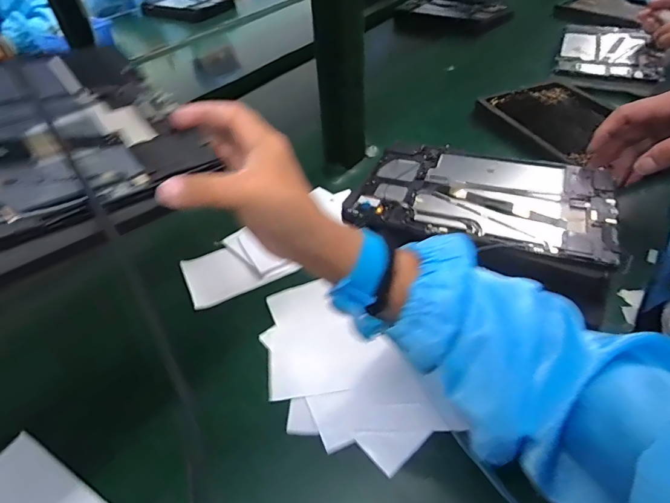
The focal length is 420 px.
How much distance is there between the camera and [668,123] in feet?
1.348

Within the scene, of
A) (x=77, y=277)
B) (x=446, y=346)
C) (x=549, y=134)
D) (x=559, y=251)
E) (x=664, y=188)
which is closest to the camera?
(x=446, y=346)

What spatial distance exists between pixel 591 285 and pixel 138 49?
1.335 meters

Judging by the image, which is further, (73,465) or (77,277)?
(77,277)

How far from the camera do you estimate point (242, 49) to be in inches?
62.03

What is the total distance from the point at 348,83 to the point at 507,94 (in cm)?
30.7

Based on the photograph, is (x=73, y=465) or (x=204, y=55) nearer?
(x=73, y=465)

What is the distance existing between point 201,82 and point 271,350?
1.640m

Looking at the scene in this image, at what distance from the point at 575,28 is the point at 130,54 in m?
1.159

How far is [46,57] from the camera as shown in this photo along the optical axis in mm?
286

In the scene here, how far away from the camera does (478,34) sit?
0.991 metres

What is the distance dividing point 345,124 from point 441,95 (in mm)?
545

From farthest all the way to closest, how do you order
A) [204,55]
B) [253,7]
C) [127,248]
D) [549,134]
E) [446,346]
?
[204,55], [253,7], [549,134], [127,248], [446,346]

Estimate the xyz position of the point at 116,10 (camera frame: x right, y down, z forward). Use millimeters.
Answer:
(-661, -729, 1280)

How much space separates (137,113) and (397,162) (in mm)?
295

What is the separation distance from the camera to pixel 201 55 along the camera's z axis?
156.2 centimetres

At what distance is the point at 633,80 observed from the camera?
0.668m

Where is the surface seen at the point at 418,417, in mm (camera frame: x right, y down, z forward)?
(64, 127, 324)

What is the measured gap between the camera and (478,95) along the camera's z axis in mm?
899

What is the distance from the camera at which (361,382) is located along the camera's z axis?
34.4 centimetres

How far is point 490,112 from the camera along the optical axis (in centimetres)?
63.9

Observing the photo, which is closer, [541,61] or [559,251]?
[559,251]

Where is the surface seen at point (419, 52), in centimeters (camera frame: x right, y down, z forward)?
(20.1, -47.2, 100.6)
